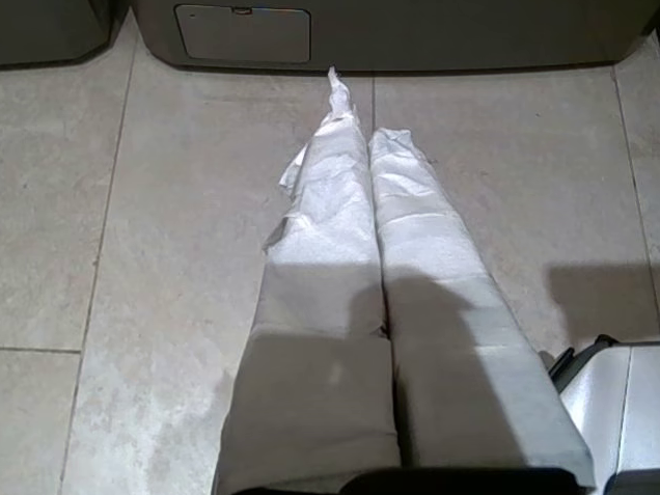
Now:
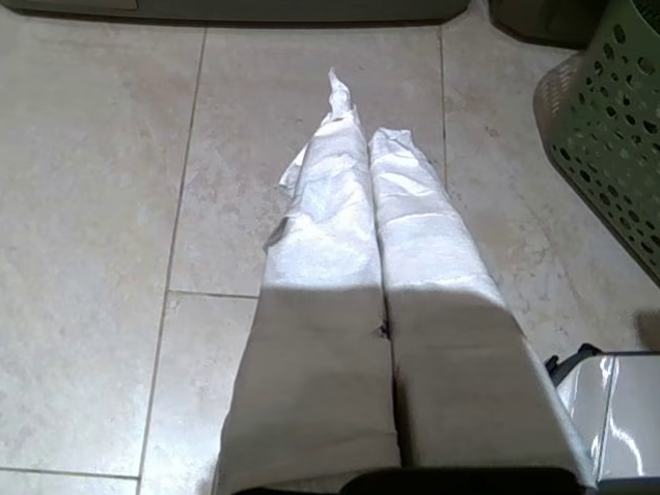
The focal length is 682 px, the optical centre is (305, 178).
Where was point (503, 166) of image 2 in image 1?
out of view
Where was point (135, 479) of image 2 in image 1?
out of view
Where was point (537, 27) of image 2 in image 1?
out of view
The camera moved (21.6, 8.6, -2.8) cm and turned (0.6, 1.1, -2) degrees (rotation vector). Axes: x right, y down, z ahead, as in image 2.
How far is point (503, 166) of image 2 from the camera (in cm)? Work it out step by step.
Same point in image 1: out of view, so can't triangulate
Depth by eye ~ 87.9 cm
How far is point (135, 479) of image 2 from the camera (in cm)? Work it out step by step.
Same point in image 1: out of view, so can't triangulate
Depth by eye ~ 70.6 cm
